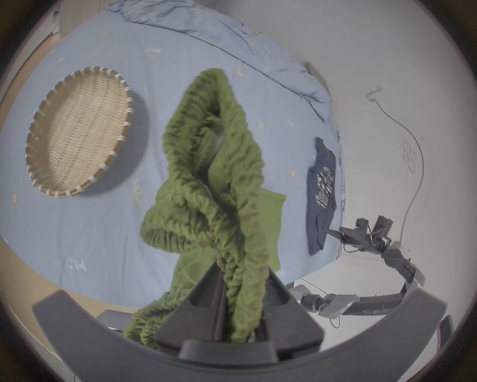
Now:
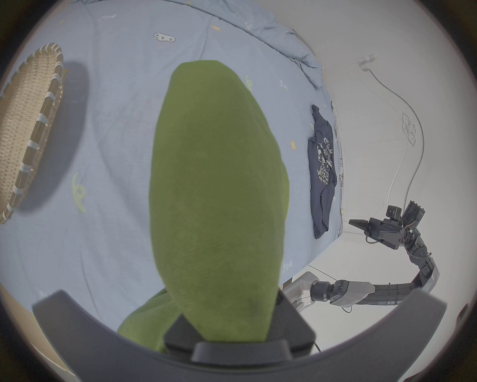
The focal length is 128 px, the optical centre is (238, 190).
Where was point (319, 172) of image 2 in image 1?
[317, 197]
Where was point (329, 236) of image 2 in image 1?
[325, 255]
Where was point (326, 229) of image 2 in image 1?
[321, 248]
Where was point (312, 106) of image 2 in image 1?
[317, 138]
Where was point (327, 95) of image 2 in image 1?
[334, 125]
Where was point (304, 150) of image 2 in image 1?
[303, 178]
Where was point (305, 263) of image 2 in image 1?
[298, 275]
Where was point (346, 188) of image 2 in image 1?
[347, 213]
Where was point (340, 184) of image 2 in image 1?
[341, 209]
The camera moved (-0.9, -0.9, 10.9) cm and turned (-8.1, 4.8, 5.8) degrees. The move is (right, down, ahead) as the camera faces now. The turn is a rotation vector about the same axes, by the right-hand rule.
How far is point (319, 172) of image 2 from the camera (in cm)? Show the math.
Match in image 1: (317, 197)
Lens distortion: too large to triangulate
Depth by eye ≈ 50.7 cm
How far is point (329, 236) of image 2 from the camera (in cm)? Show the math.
Match in image 1: (325, 255)
Lens distortion: too large to triangulate
Depth by eye ≈ 61.9 cm
